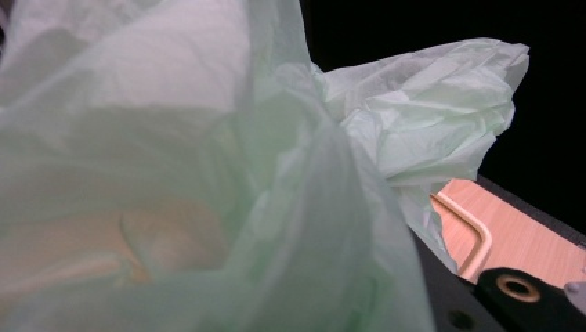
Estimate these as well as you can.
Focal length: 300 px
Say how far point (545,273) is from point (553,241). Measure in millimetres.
A string stretched from point (545,273) to point (553,241) would measure 69 millimetres.
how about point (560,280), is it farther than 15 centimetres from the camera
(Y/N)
Y.
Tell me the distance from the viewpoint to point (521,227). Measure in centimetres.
Point (521,227) has a depth from the camera of 43.2 centimetres.
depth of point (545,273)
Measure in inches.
The distance from the camera to point (545,273) is 15.0 inches.
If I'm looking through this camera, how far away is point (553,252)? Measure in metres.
The estimated depth of point (553,252) from the camera is 0.408 metres.
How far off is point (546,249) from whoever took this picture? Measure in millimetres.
Point (546,249) appears at a camera distance of 410 millimetres.
